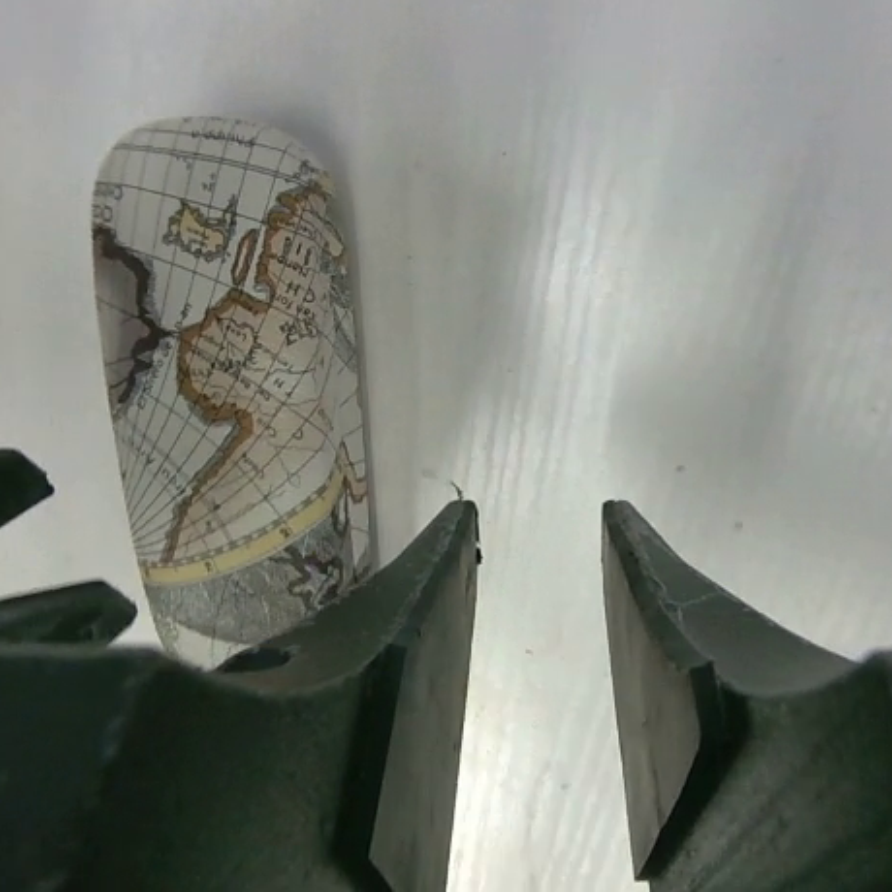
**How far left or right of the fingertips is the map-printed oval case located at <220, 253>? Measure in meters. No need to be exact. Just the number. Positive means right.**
-0.07

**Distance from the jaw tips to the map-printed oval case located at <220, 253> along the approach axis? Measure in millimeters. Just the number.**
59

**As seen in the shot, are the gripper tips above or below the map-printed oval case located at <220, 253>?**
below

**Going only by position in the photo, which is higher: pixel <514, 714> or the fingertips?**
the fingertips

